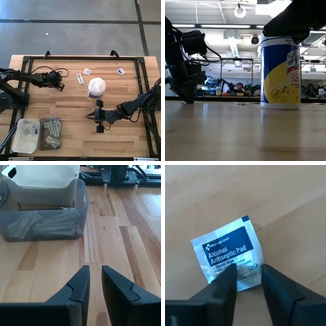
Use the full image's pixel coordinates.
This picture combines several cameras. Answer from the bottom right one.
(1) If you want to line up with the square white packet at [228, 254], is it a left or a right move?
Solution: I'm going with left.
